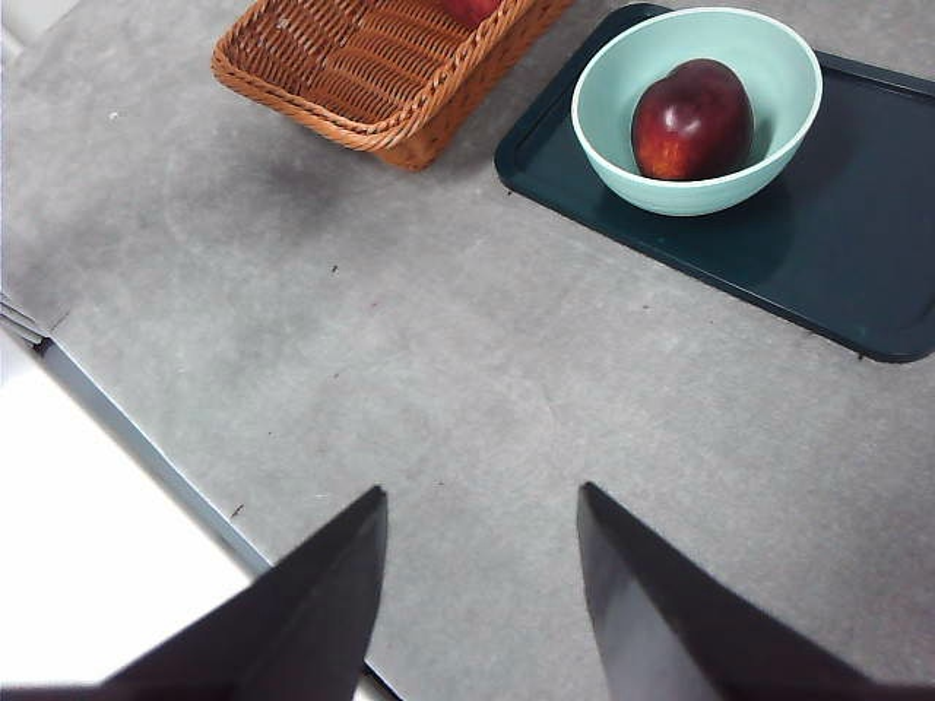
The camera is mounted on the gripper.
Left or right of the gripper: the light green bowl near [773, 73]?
My answer: right.
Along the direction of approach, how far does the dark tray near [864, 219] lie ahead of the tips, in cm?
It's 23.6 centimetres.
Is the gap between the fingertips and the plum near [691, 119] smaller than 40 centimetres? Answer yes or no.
yes
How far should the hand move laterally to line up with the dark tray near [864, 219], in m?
Approximately 0.197 metres right.
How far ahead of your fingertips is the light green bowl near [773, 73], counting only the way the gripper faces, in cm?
Around 27.4 centimetres forward.
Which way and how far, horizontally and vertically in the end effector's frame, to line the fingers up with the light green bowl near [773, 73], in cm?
The gripper should go 15.5 centimetres right and 8.1 centimetres up.
